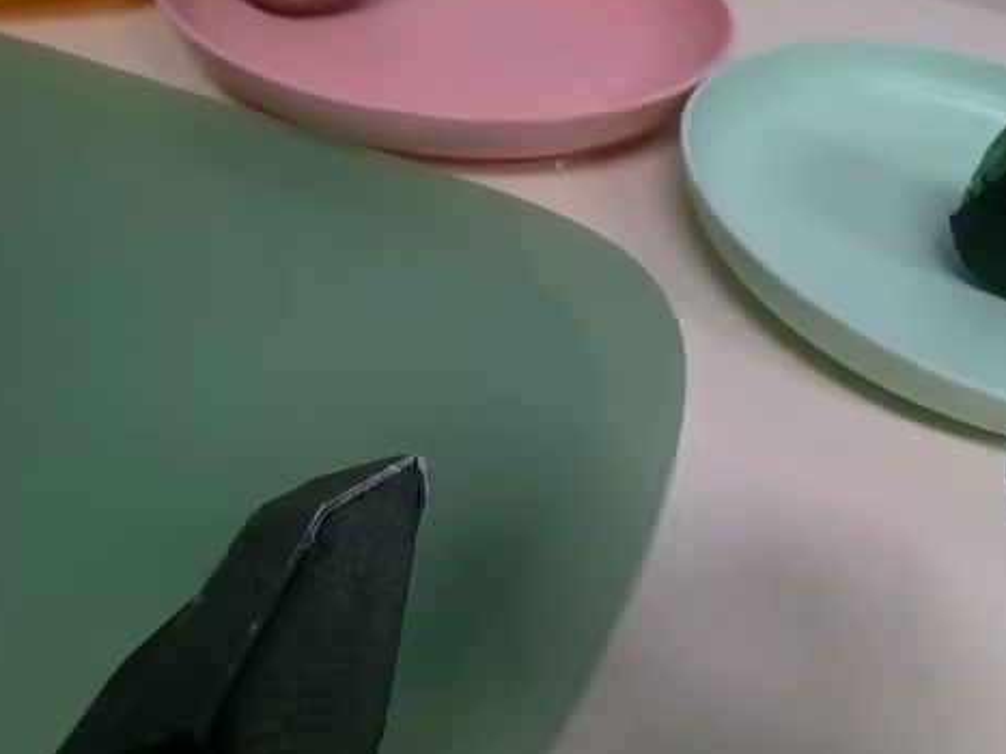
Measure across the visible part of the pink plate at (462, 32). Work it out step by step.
Physical size ≈ 17.6 cm
Edge pixels: (182, 32), (731, 32)
Apparent size = 731 - 182 = 549 px
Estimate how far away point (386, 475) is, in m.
0.088
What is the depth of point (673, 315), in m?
0.217
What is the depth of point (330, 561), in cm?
7.4
